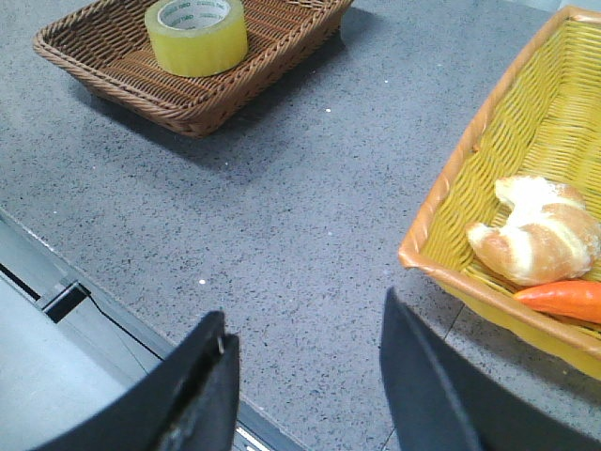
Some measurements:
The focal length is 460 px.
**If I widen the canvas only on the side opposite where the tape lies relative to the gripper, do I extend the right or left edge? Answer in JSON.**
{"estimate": "right"}

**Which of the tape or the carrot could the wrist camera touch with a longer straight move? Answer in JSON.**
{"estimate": "the tape"}

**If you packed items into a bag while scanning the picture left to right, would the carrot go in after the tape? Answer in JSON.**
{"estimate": "yes"}

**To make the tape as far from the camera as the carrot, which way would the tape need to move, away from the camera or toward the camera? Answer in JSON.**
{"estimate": "toward the camera"}

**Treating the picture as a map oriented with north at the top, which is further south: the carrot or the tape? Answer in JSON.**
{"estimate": "the carrot"}

